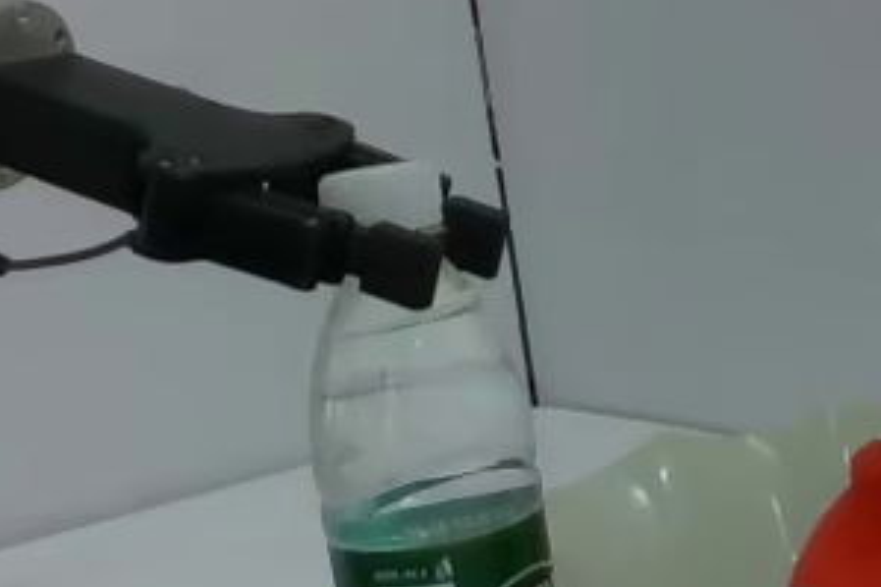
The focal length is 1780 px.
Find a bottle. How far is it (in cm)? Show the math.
Pixel: (428, 476)
Endpoints: (333, 578), (545, 545)
Span in the image = √((545 - 333)² + (578 - 545)²) = 215 px
True span ≈ 5.6 cm
Distance = focal length × true span / span in the image = 1780 × 5.6 / 215 = 46.4 cm
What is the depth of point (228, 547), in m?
0.840
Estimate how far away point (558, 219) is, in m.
1.021
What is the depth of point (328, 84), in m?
1.001
